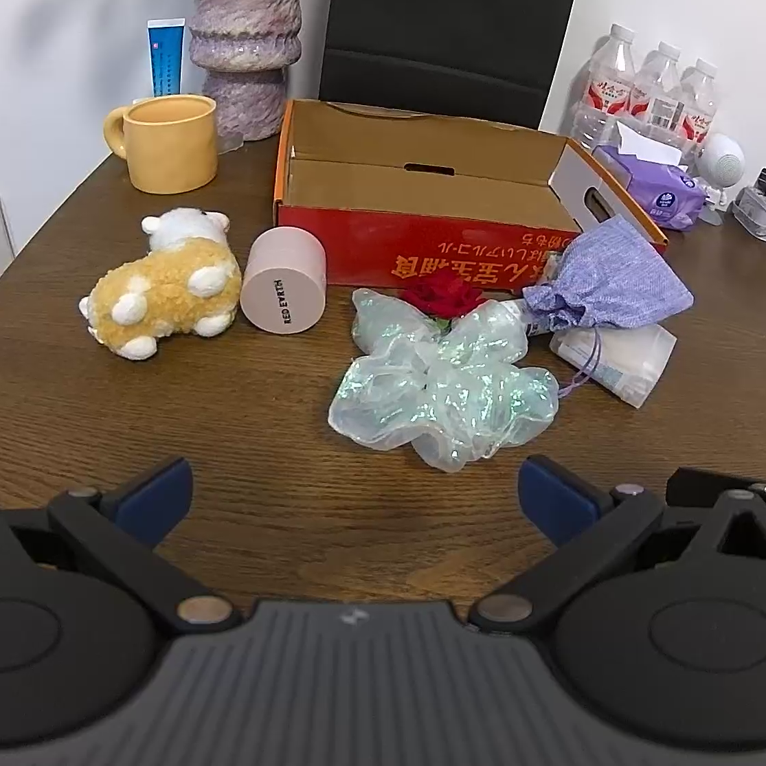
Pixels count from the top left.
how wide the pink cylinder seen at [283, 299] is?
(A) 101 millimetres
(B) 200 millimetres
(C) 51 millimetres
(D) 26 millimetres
C
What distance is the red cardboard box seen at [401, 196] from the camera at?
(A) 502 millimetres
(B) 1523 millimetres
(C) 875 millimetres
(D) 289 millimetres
A
